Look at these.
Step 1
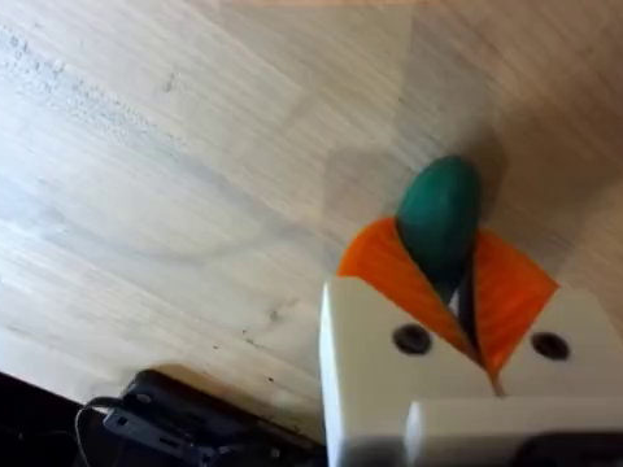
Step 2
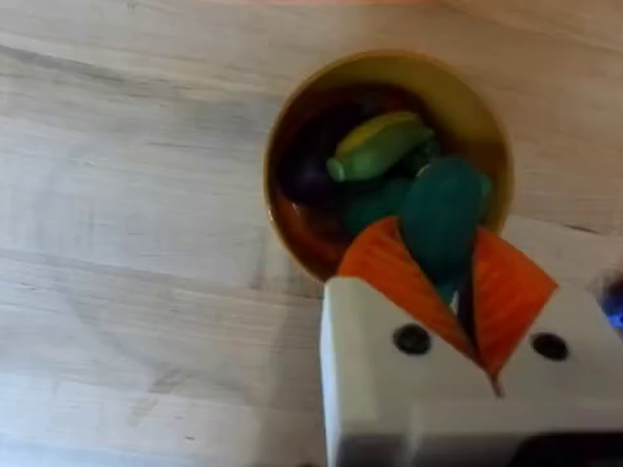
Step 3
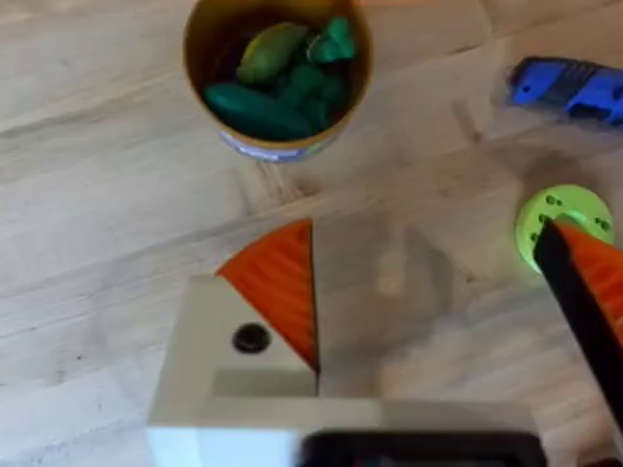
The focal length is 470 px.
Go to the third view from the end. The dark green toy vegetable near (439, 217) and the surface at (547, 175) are 50 mm apart.
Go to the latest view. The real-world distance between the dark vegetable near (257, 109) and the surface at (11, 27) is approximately 248 mm.
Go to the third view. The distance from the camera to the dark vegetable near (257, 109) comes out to 368 mm.
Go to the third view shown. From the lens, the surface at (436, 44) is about 459 mm away.
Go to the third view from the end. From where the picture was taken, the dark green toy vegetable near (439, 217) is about 172 mm away.
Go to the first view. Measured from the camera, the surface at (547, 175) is 185 mm away.
